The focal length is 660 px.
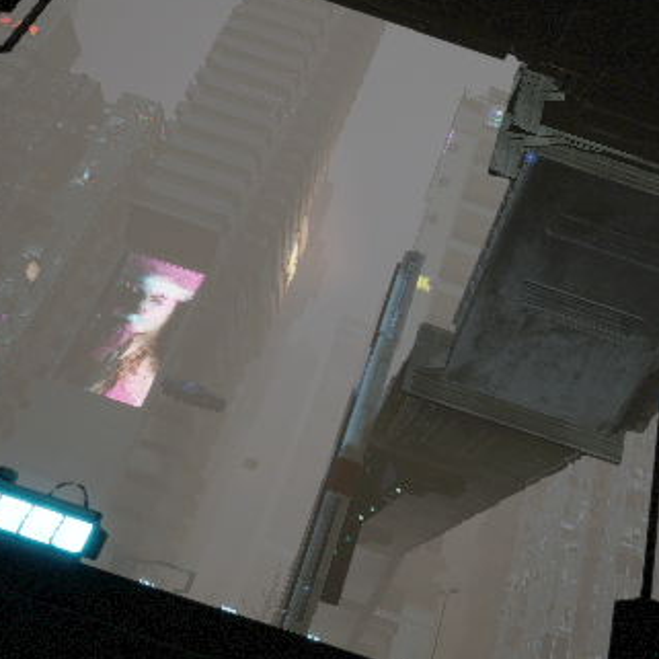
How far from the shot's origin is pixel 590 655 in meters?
58.7

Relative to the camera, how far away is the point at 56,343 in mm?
65506

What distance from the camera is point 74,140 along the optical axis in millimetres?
72783

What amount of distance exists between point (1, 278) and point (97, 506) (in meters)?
24.6

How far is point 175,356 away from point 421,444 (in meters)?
46.8

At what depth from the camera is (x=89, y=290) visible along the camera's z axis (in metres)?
68.0

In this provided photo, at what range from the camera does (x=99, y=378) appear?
8049cm

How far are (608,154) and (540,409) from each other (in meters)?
6.21

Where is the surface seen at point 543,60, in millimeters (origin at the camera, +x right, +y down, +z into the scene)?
(3638, -4567, 10778)

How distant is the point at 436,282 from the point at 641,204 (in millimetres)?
61786

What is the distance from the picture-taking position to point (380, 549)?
4118 cm

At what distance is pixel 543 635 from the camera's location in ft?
188

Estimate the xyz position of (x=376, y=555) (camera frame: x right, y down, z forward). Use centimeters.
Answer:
(333, 1522, 4467)

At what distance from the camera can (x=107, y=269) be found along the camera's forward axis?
6507cm

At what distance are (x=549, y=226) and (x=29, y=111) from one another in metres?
74.3

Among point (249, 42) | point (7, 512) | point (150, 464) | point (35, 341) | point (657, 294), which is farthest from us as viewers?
point (249, 42)

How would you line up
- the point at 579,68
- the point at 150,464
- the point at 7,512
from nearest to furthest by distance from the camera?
the point at 7,512, the point at 579,68, the point at 150,464

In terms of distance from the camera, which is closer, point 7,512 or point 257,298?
point 7,512

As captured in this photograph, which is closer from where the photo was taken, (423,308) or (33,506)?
(33,506)

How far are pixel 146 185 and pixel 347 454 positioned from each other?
5221 centimetres

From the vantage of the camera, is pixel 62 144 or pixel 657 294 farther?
pixel 62 144

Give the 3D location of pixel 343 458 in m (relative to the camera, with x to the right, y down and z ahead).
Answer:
(0.51, 4.00, 20.55)

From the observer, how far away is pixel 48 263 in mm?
66674
